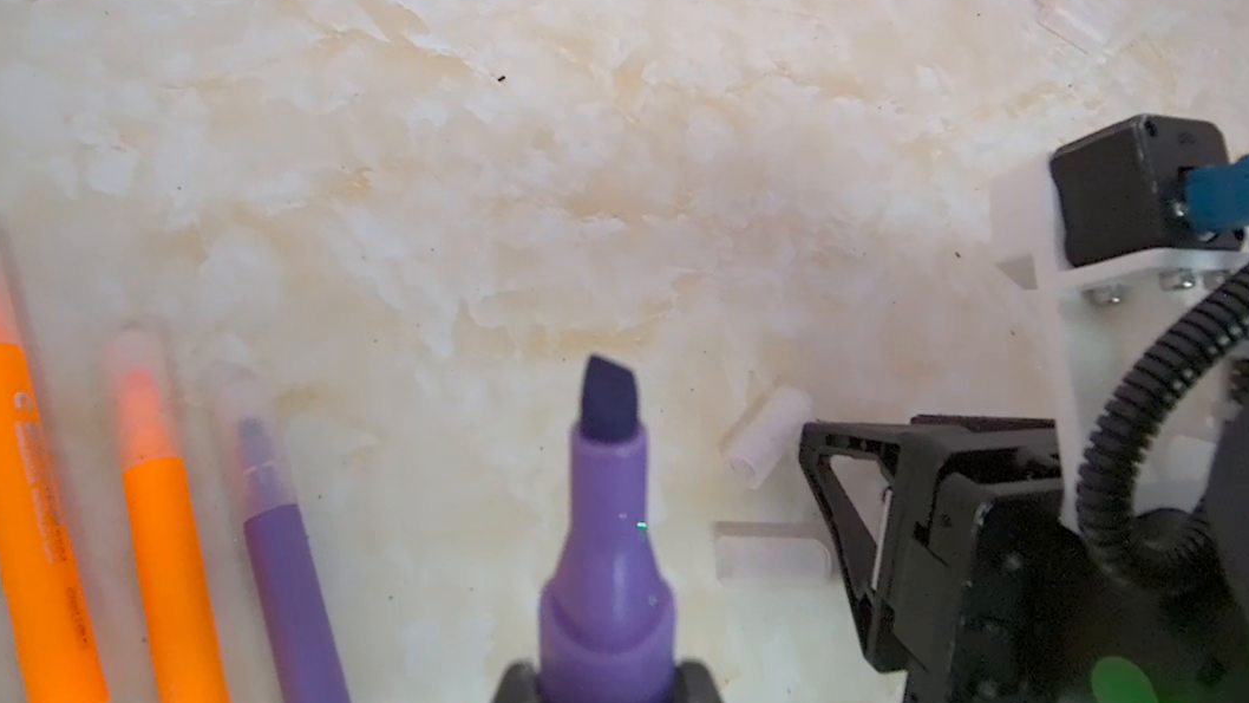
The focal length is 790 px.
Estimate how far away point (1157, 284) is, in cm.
18.6
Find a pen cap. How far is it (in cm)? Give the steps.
Position in the image: (241, 396)
Edges: (231, 366), (268, 510)
Size in the image = √((268 - 231)² + (510 - 366)²) = 149 px
Real size ≈ 4.2 cm
Depth = focal length · real size / size in the image = 790 · 4.2 / 149 = 22.3 cm
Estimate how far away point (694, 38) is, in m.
0.36
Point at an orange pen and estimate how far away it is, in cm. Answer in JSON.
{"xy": [67, 696], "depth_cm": 19.0}
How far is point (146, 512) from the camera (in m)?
0.21
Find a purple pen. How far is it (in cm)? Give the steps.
Position in the image: (610, 607)
Edges: (540, 659), (673, 661)
Size in the image = √((673 - 540)² + (661 - 659)²) = 133 px
Real size ≈ 1.3 cm
Depth = focal length · real size / size in the image = 790 · 1.3 / 133 = 7.7 cm
